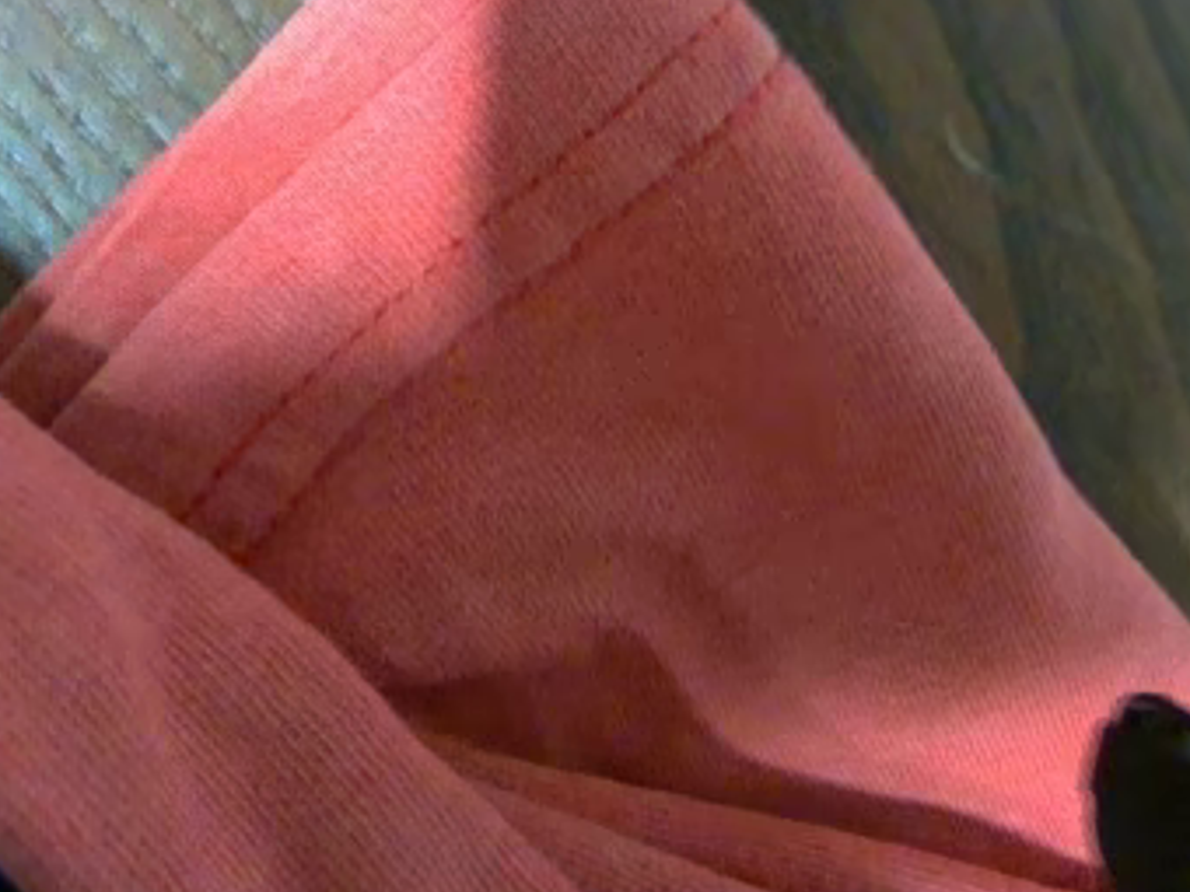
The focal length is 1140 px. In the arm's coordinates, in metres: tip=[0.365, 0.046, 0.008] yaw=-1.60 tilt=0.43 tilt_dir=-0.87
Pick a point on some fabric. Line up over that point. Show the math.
Fabric: pixel (477, 599)
Going straight down, the gripper lands at: (561, 682)
Offset right in the image ≈ -0.007 m
Offset up in the image ≈ 0.010 m
Image right, in the arm's axes = (cos(yaw), sin(yaw)) = (cos(-1.60), sin(-1.60)) = (-0.029, -1.000)
Image up, in the arm's axes = (-sin(yaw), cos(yaw)) = (1.000, -0.029)
Move = offset right * image right + offset up * image up = -0.007 * (-0.029, -1.000) + 0.010 * (1.000, -0.029) = (0.010, 0.007) m
New position = tip + move = (0.365, 0.046) + (0.010, 0.007) = (0.375, 0.053) m
Length of the move = sqrt(0.010^2 + 0.007^2) = 0.012 m
Lined up already (within 0.02 m)? 0.012 < 0.02, so yes
